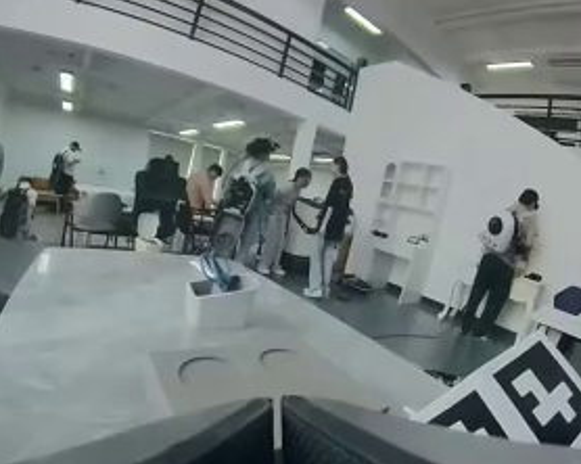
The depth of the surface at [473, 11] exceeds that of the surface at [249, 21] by 1.22 m.
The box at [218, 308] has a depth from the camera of 0.54 m.
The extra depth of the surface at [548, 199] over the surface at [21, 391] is 2.71 m.
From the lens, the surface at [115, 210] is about 2.67 m away.
